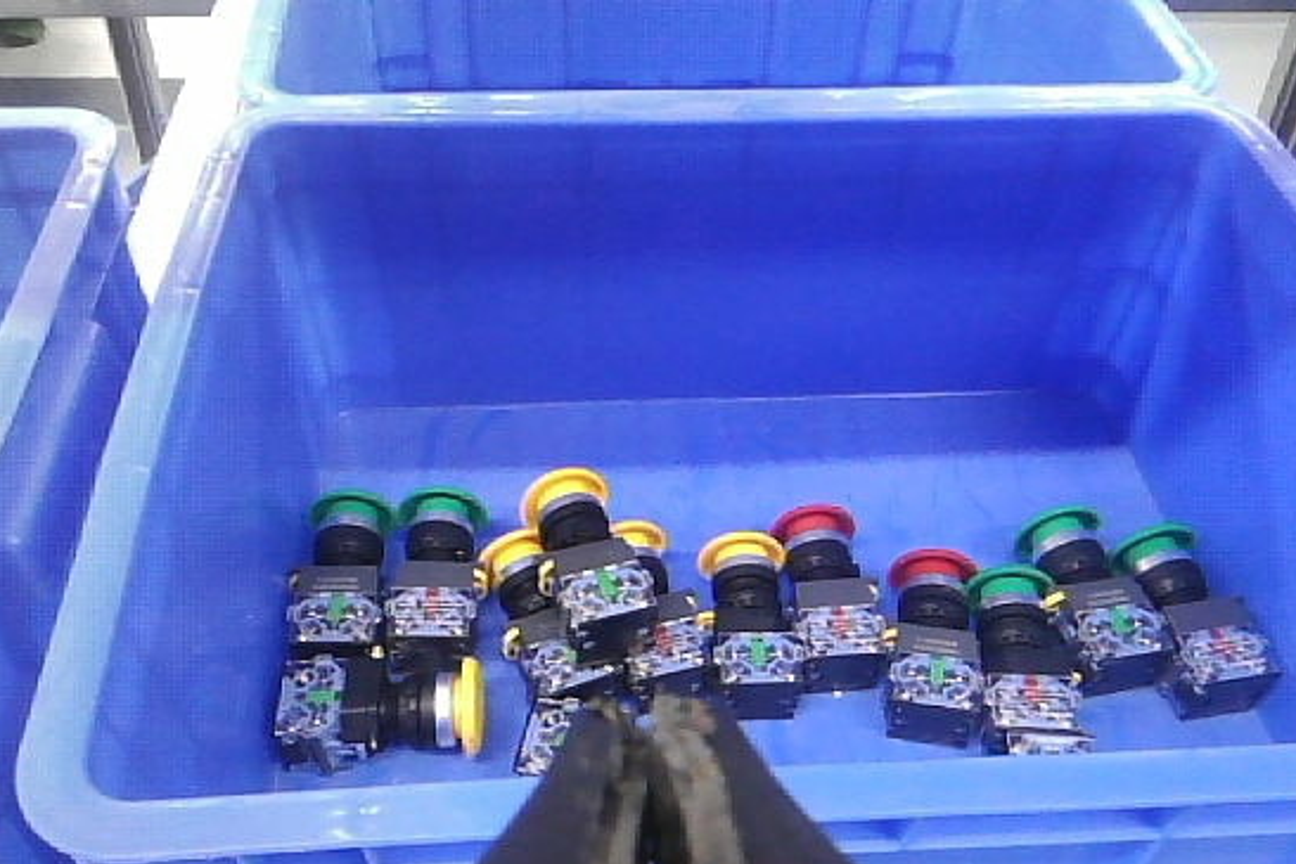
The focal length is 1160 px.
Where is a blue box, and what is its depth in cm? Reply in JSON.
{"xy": [313, 46], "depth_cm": 57.8}
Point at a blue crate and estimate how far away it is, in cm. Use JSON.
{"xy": [13, 313], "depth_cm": 38.3}
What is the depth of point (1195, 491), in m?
0.525
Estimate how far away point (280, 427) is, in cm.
47.9
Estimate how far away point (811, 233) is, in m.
0.521
